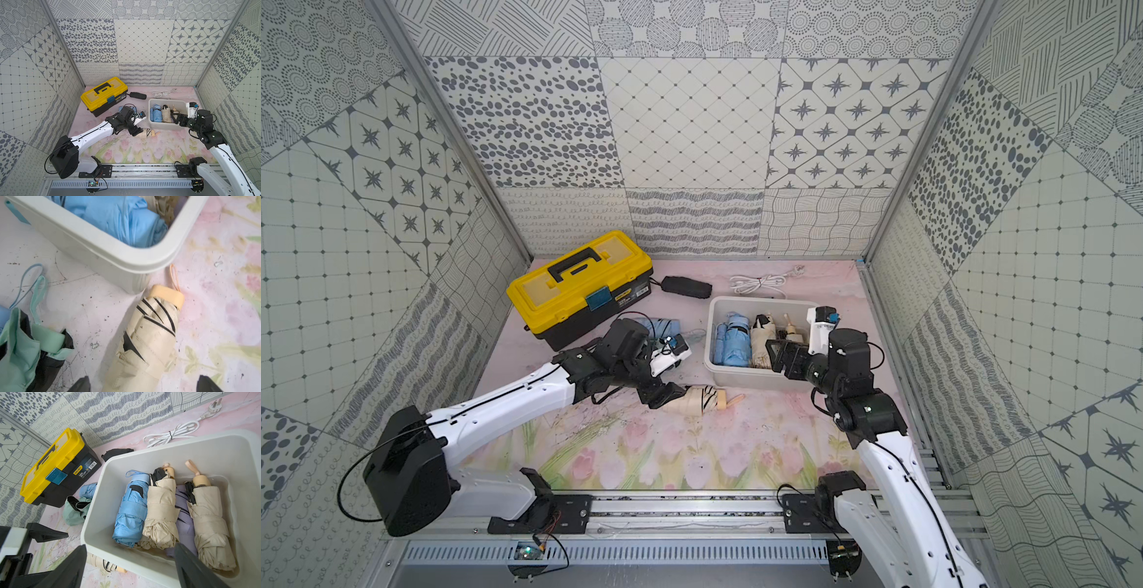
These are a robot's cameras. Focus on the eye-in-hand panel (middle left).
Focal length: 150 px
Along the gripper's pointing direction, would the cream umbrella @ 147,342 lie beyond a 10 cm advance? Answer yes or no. No
